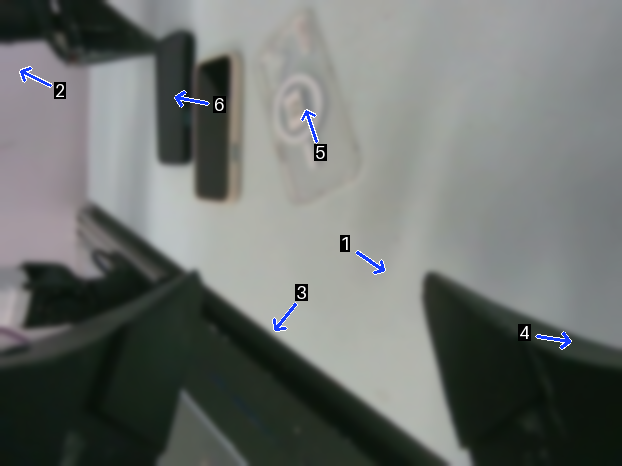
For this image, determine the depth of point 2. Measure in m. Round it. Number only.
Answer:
0.64
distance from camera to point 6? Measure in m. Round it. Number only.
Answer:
0.44
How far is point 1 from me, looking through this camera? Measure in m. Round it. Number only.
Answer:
0.28
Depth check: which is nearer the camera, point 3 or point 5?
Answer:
point 5
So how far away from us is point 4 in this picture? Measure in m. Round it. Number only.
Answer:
0.08
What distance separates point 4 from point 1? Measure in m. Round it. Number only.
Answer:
0.20
